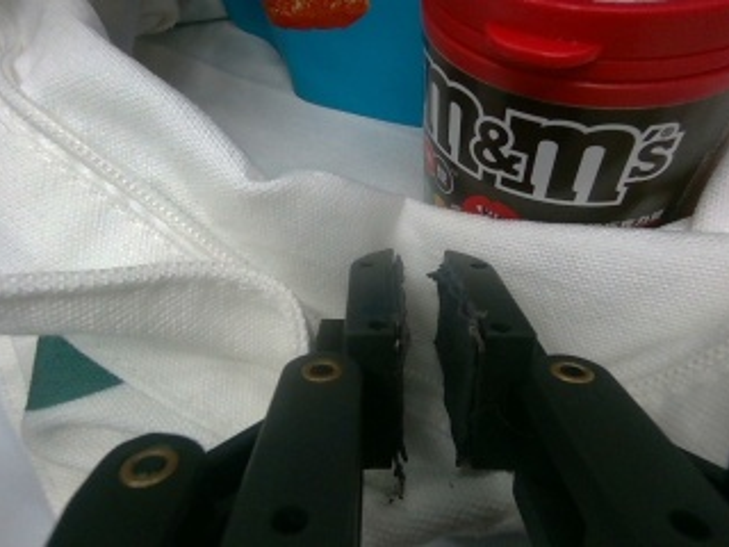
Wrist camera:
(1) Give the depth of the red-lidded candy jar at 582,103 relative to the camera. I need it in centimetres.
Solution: 7.7 cm
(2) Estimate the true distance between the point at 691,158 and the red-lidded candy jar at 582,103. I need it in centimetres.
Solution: 2.8 cm
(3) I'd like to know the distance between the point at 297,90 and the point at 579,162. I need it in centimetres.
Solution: 12.5 cm
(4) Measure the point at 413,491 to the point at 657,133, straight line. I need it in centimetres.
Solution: 7.1 cm
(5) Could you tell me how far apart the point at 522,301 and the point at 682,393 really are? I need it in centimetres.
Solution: 3.1 cm
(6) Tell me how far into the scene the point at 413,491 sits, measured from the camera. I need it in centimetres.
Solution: 8.2 cm
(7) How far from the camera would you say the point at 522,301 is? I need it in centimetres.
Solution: 8.9 cm
